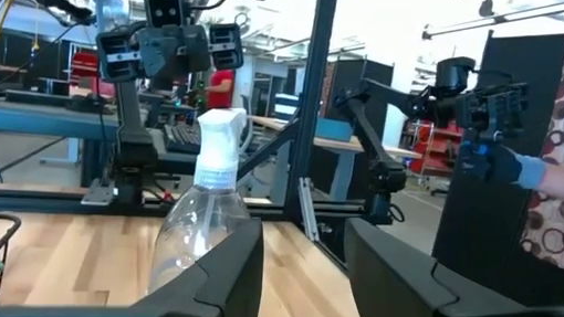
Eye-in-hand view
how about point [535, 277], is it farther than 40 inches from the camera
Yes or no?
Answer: yes
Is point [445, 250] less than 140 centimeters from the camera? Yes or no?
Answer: no
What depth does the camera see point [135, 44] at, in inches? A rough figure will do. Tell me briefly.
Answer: Point [135, 44] appears at a camera distance of 18 inches.
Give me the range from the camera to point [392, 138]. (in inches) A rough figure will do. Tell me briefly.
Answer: Measured from the camera, point [392, 138] is 177 inches away.
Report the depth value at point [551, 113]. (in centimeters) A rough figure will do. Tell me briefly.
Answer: The camera is separated from point [551, 113] by 219 centimeters.
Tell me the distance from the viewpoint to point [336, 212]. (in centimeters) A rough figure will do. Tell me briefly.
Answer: Point [336, 212] is at a depth of 92 centimeters.
